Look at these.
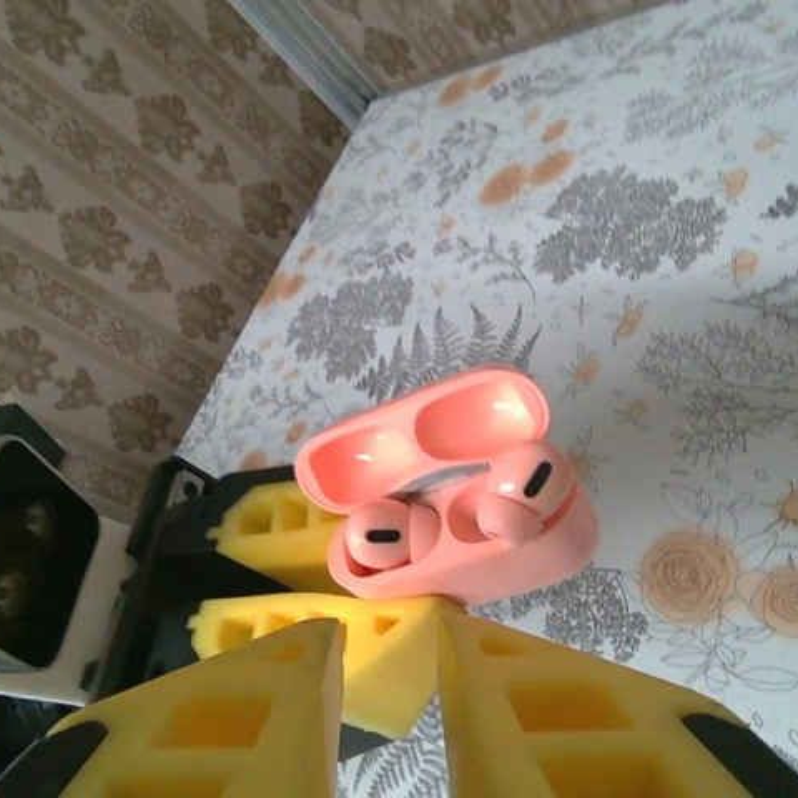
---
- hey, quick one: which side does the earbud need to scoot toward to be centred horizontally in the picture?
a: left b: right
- a
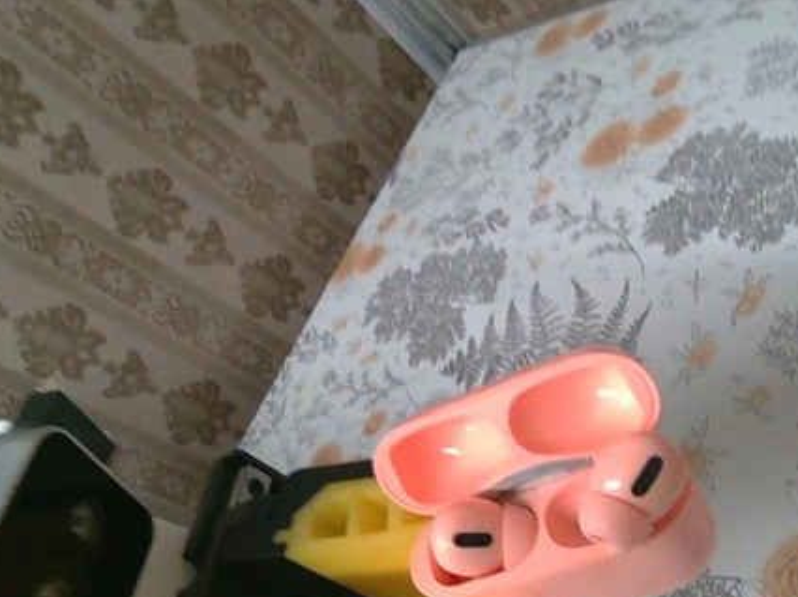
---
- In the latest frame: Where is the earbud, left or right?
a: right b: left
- a
